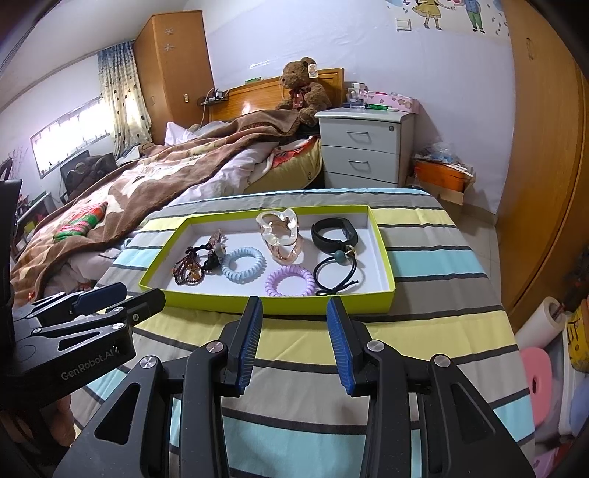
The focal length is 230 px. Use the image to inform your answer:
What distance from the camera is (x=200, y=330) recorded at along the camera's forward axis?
0.686 ft

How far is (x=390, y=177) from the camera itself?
2.996 feet

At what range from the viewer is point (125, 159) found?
1.830 meters

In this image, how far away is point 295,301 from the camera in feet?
0.635

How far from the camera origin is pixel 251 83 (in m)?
1.464

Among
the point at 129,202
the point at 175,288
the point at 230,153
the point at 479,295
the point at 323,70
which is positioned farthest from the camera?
the point at 323,70

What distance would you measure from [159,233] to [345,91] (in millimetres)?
1314

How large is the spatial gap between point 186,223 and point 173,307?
14.7 cm

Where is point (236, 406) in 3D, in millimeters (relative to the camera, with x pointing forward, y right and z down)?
(146, -46, 129)

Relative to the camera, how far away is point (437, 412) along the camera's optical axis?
0.045m

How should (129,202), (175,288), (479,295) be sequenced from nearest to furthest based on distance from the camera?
(479,295), (175,288), (129,202)

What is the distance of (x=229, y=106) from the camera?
172.7 centimetres

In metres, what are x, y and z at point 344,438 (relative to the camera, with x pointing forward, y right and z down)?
(0.117, 0.037, 0.139)

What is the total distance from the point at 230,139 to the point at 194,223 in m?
0.874

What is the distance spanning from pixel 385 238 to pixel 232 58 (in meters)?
2.209

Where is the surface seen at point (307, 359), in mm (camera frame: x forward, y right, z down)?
(176, 12, 95)

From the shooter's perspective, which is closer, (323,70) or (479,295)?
(479,295)

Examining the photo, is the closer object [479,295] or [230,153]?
[479,295]

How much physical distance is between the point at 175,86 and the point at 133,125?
83.9 centimetres

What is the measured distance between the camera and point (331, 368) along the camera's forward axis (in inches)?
6.54

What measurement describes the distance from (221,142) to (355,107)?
723mm

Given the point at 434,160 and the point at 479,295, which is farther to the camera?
the point at 434,160

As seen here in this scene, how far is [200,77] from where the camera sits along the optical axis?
65.23 inches
